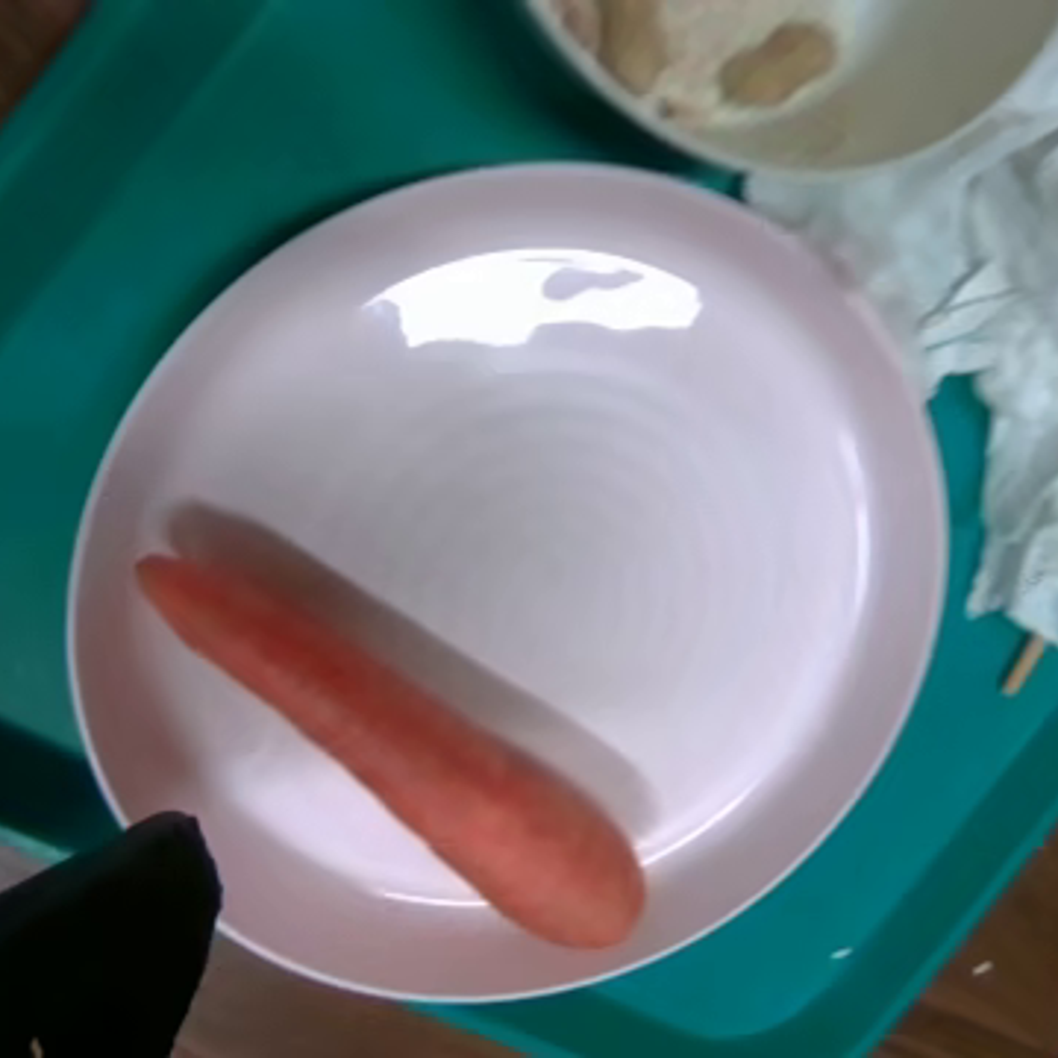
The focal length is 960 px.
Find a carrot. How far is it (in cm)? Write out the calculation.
Location: (521, 833)
Endpoints: (203, 565), (633, 930)
Span in the image = √((633 - 203)² + (930 - 565)²) = 564 px
Real span ≈ 12.6 cm
Depth = focal length · real span / span in the image = 960 · 12.6 / 564 = 21.4 cm
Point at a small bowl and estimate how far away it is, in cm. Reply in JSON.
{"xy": [933, 54], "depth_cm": 18.5}
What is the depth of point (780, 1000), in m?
0.288
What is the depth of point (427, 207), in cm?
17.7
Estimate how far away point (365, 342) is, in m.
0.188
